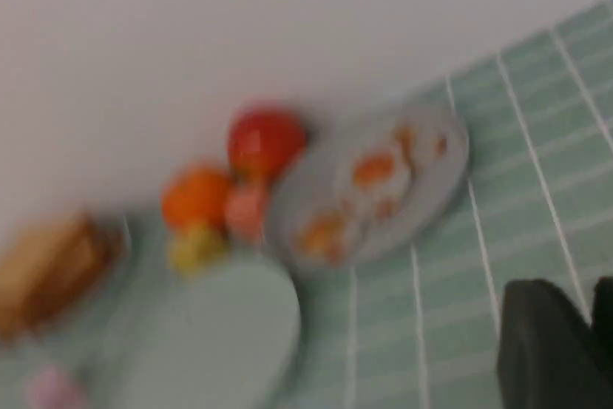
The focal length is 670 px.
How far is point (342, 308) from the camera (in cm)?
46.7
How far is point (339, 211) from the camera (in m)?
0.531
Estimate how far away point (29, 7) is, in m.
0.588
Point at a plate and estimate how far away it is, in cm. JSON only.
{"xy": [303, 192], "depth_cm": 57.9}
